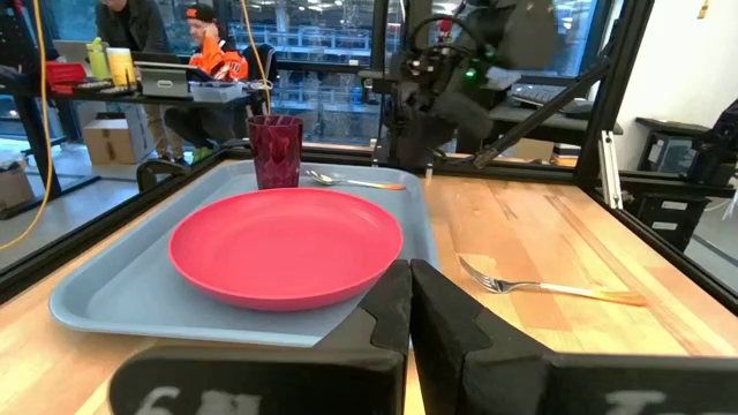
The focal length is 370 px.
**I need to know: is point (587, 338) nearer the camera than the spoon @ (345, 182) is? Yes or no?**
Yes

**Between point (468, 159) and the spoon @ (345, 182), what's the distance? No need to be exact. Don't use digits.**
Two hundred eighty millimetres

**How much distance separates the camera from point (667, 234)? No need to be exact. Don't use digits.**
Seven hundred seventy-three millimetres

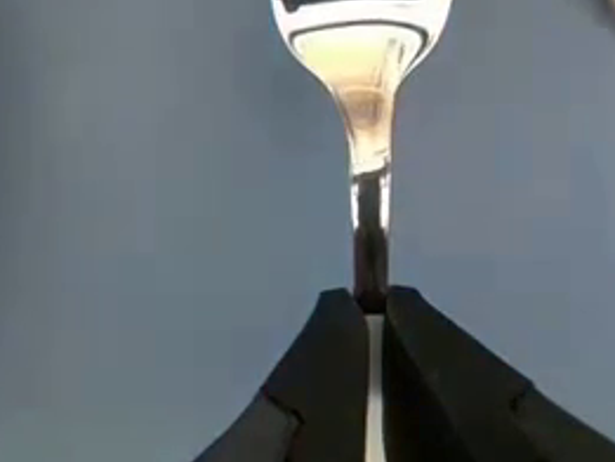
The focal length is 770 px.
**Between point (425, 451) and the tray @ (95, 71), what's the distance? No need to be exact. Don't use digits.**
Eighty-three millimetres

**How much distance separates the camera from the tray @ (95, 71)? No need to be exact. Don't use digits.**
One hundred twenty-six millimetres

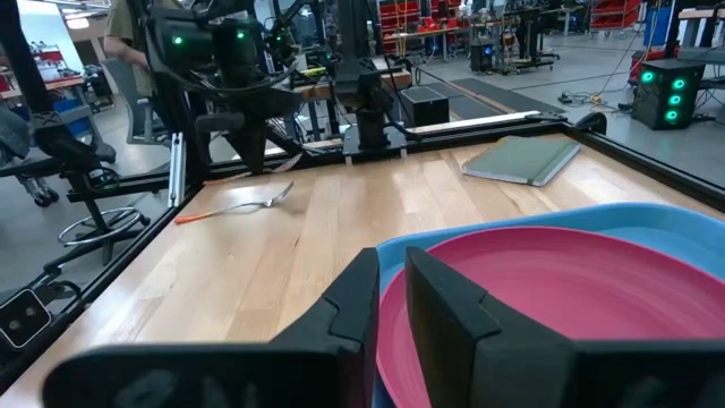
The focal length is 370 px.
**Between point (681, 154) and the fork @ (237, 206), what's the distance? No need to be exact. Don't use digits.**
Three thousand sixty-one millimetres

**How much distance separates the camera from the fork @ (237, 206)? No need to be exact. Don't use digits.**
Six hundred fourteen millimetres

